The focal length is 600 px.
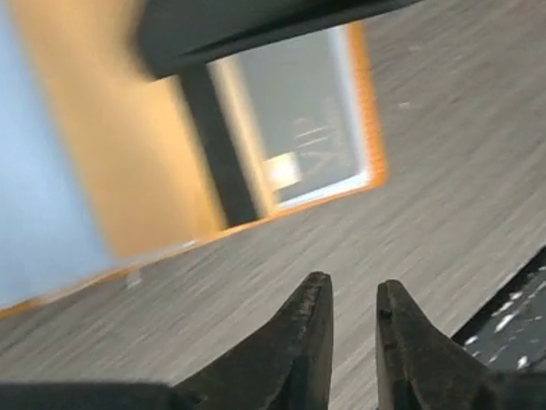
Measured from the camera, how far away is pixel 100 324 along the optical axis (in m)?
0.204

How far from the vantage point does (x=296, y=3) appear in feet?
0.504

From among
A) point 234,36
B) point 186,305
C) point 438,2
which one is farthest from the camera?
point 438,2

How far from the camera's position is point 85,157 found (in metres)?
0.183

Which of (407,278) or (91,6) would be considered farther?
(407,278)

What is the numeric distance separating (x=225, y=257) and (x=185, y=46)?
8.2cm

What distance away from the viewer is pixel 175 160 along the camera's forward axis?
0.189m

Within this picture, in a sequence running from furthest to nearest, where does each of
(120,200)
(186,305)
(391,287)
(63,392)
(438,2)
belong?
(438,2), (186,305), (120,200), (391,287), (63,392)

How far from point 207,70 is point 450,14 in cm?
11.6

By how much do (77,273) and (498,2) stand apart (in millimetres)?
201

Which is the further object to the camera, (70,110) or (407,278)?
(407,278)

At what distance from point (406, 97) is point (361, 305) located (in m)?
0.087

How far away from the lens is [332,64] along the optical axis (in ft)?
0.672

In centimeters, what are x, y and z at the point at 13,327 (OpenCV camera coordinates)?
(-7.7, 3.7, 19.3)

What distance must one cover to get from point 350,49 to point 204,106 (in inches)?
2.21

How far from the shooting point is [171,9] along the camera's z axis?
15.9 centimetres

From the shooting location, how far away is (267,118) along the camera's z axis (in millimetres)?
200

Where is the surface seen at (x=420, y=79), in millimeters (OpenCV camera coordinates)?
(61, -51, 242)

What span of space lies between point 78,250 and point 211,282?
0.049 metres

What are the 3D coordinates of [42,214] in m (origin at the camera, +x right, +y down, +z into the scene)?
(-0.064, 0.003, 0.181)

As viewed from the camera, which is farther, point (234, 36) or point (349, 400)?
point (349, 400)

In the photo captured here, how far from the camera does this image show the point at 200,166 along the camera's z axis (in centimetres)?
19.2

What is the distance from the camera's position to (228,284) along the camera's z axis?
8.66 inches
